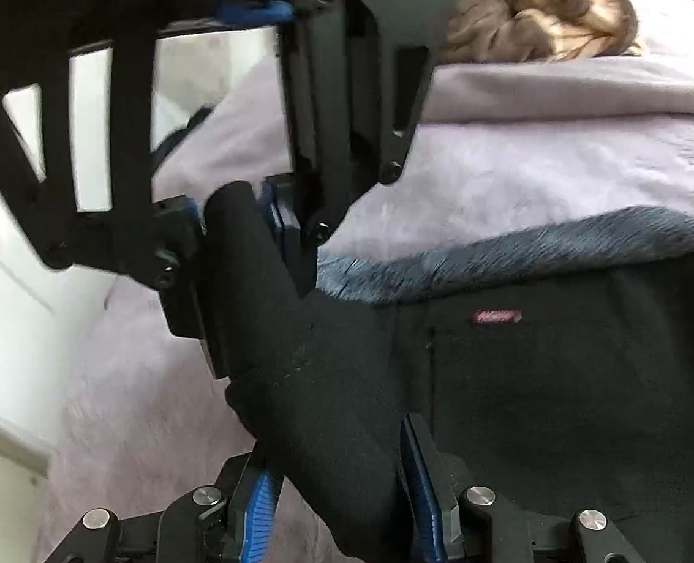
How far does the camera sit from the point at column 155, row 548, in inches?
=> 2.3 inches
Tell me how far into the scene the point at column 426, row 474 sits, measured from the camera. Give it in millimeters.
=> 86 millimeters
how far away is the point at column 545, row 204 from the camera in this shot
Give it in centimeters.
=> 25.2 centimeters
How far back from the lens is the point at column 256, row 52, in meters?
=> 1.519 meters
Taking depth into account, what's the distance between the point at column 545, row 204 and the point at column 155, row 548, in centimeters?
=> 29.4 centimeters
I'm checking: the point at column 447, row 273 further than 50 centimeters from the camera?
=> No
